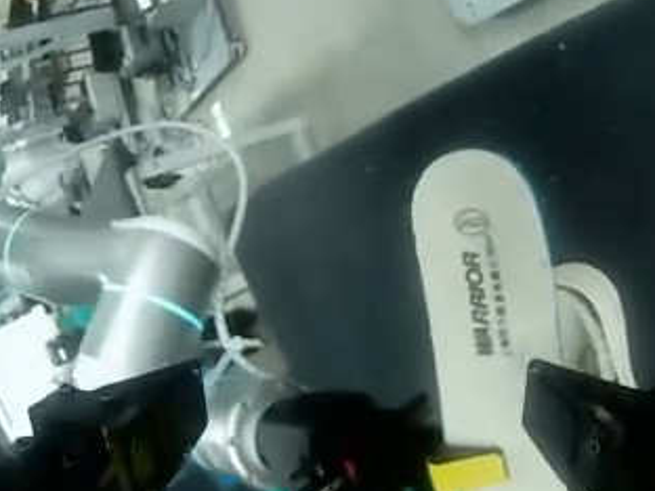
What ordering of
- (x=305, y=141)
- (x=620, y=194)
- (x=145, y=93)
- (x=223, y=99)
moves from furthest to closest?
(x=145, y=93), (x=223, y=99), (x=305, y=141), (x=620, y=194)

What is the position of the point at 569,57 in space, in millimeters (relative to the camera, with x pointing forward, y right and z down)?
(253, 166, -128)

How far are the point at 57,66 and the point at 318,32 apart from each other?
2.649m

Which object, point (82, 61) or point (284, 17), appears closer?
point (284, 17)

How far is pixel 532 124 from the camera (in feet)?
0.970

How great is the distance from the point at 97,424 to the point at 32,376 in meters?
5.791

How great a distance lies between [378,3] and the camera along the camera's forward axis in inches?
45.47

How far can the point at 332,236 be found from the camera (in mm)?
523

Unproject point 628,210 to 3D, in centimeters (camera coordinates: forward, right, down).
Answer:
(26.3, 21.4, -2.2)

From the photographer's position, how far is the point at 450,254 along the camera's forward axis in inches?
7.89

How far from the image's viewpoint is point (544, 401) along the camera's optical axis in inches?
3.50

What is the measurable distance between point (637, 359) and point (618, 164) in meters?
0.166

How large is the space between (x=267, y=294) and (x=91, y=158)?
383.0 centimetres

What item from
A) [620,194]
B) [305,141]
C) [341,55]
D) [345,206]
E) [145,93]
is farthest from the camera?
[145,93]

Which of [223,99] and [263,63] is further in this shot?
[223,99]

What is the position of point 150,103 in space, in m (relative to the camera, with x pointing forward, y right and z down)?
(2.519, -1.122, -0.862)

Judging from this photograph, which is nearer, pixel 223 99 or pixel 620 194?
pixel 620 194

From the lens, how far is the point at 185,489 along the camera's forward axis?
1504 millimetres

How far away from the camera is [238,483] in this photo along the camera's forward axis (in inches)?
55.27

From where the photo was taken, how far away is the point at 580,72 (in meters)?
0.252

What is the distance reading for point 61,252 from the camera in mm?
377

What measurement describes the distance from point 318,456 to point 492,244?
17.1cm

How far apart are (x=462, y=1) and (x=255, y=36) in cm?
98.5
